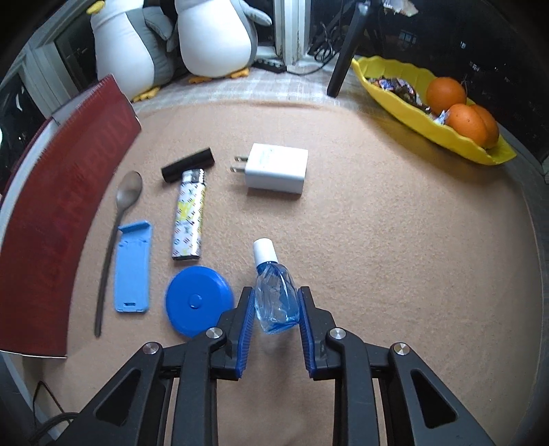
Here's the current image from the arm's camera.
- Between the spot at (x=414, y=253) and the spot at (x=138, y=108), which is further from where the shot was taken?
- The spot at (x=138, y=108).
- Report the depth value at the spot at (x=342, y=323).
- 13.5 cm.
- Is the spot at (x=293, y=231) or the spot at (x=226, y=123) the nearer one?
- The spot at (x=293, y=231).
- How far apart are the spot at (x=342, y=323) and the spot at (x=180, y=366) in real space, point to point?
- 11.0 cm.
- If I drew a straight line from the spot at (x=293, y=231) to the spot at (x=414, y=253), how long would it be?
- 10.5 cm.
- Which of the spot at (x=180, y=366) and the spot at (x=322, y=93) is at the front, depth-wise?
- The spot at (x=180, y=366).
